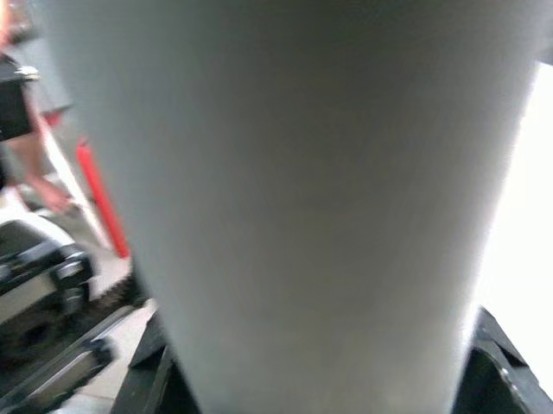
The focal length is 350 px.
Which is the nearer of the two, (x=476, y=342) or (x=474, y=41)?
(x=474, y=41)

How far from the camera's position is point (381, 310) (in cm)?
5.5

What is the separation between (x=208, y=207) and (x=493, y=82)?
0.133ft

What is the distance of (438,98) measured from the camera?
0.142ft

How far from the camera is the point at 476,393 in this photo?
0.064m

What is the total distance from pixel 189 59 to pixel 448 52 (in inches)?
1.20

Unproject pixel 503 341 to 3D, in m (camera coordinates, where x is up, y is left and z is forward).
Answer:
(-0.025, -0.041, 0.064)

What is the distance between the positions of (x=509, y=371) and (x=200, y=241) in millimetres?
56

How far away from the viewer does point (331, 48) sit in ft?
0.132

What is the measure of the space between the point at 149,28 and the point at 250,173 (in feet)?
0.067

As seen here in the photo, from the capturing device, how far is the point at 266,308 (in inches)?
2.14

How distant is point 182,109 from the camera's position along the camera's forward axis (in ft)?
0.141

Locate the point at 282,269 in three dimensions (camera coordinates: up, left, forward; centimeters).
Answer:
(-0.9, -0.1, 5.1)

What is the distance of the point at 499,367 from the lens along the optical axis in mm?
60

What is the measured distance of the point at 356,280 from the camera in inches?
2.07

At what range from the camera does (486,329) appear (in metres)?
0.065

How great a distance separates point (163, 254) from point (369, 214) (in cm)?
3.1

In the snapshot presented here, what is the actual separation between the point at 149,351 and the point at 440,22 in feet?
0.226

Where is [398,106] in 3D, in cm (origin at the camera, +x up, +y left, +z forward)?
(1.2, -1.5, 4.3)

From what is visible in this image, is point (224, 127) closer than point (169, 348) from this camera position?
Yes
